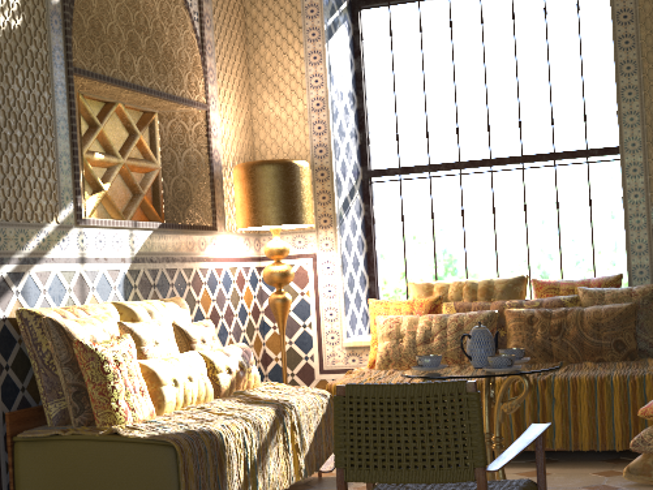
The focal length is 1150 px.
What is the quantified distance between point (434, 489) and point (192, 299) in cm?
538

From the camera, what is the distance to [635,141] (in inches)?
421

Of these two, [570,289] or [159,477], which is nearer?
[159,477]

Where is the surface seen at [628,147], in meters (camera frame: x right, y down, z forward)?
(2.80, -0.89, 10.72)

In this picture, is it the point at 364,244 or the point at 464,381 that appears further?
the point at 364,244

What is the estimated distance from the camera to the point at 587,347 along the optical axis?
33.0 feet

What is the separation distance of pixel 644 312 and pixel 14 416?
5.54m

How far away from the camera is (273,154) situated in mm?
11904

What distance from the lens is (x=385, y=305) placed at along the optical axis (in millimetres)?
11040

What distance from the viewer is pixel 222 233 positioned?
36.3ft

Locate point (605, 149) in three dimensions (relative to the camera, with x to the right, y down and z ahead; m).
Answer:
(2.82, -0.97, 11.73)

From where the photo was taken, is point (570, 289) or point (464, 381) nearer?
point (464, 381)

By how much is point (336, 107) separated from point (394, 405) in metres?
7.45

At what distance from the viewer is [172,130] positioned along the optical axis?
10675mm

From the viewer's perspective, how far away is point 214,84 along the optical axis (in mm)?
11162

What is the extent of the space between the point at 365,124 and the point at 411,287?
2.22m

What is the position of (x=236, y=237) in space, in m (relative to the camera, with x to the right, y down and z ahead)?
(-0.89, -0.07, 11.40)

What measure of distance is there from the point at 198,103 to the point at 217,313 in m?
1.96

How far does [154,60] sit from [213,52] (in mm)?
1276

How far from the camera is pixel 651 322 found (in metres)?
10.2

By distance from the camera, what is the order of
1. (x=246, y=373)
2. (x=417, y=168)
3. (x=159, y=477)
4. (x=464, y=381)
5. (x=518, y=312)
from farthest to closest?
(x=417, y=168) > (x=518, y=312) > (x=246, y=373) > (x=159, y=477) > (x=464, y=381)

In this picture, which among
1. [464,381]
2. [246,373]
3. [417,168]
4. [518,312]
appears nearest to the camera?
[464,381]

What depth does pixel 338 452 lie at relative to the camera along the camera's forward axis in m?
4.86
